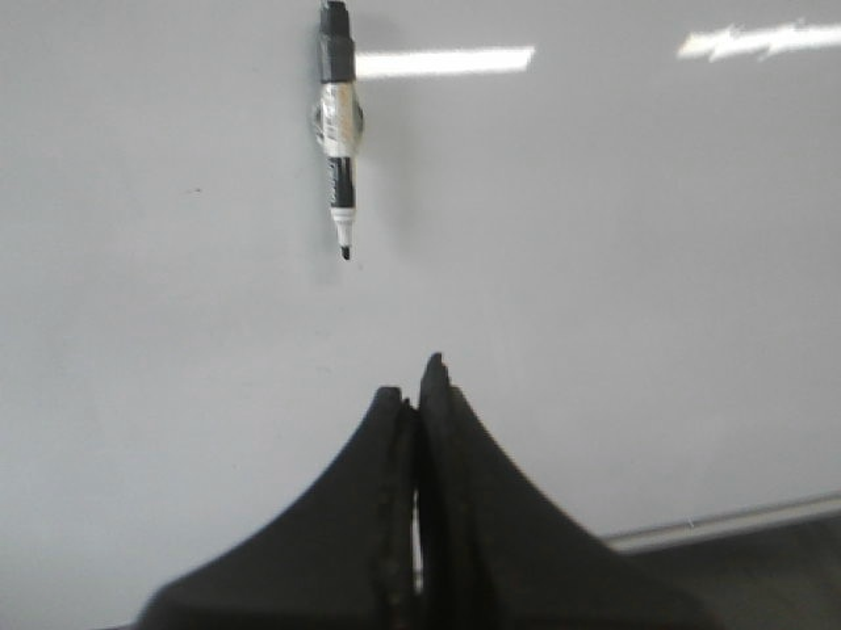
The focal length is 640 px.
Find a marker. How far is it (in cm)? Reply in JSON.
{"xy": [339, 125], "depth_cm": 35.6}
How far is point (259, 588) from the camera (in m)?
0.057
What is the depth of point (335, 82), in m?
0.350
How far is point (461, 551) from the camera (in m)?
0.074
